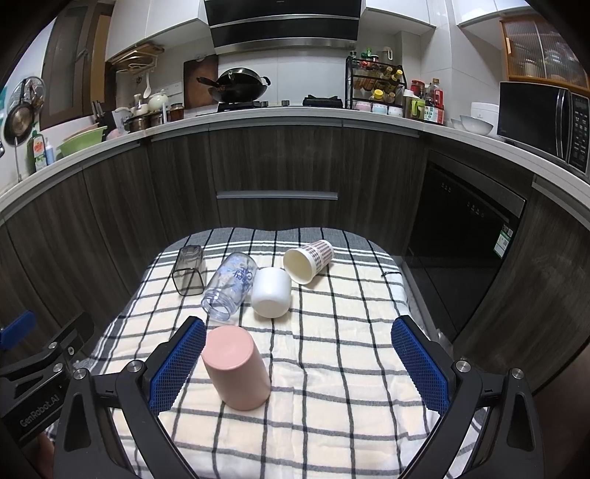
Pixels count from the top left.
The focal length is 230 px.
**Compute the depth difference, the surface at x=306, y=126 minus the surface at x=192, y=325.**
75.0cm

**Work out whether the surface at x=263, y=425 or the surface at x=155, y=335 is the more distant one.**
the surface at x=155, y=335

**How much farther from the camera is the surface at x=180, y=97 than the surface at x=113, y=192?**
44.4cm

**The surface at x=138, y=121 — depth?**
109.4cm

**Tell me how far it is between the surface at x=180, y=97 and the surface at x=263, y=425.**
182.0cm

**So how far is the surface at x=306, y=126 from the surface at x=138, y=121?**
125.9cm

